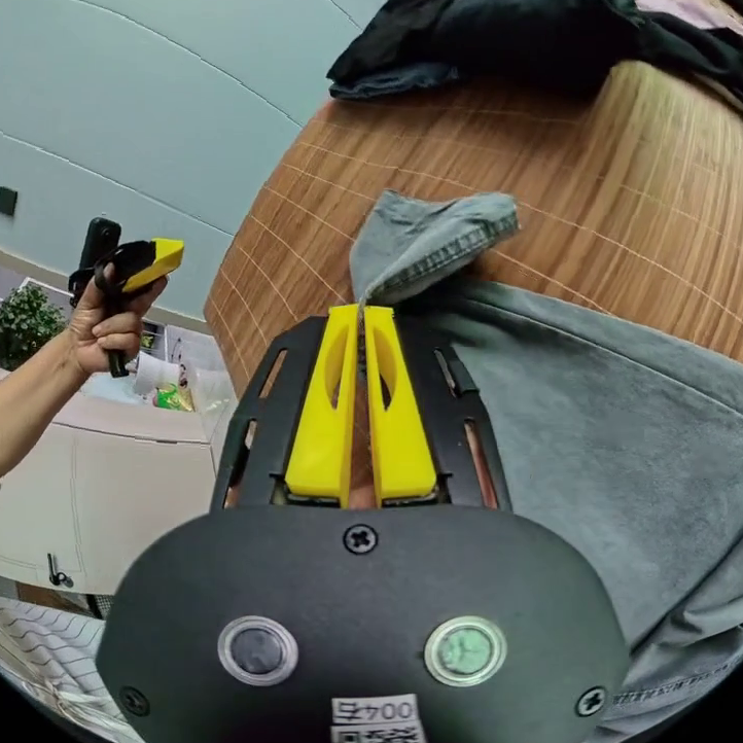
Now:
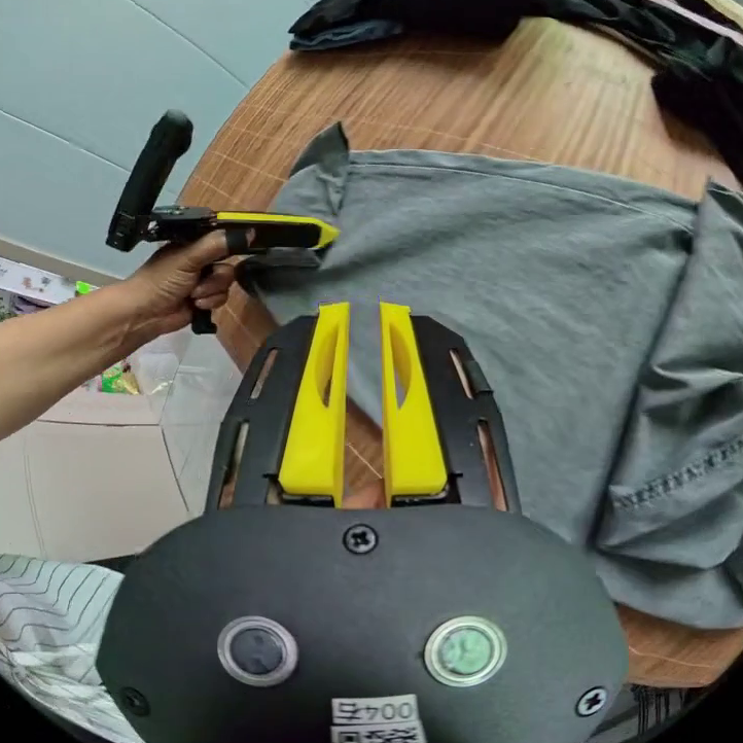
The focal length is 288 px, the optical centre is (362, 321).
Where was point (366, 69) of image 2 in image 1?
[419, 130]
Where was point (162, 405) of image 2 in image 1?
[214, 424]
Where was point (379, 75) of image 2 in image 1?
[435, 141]
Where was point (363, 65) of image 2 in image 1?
[415, 124]
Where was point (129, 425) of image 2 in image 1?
[180, 441]
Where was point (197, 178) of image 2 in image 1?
[238, 246]
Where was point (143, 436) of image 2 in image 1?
[192, 453]
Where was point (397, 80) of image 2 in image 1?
[459, 153]
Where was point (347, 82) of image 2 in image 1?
[397, 147]
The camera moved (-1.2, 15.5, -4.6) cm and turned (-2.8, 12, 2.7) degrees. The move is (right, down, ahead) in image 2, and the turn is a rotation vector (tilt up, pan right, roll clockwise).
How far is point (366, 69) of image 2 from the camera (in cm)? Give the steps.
Match in image 1: (419, 130)
Lens distortion: too large to triangulate
Depth by eye ≈ 40.5 cm
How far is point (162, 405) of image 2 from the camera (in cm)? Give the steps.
Match in image 1: (214, 424)
Lens distortion: too large to triangulate
Depth by eye ≈ 185.9 cm
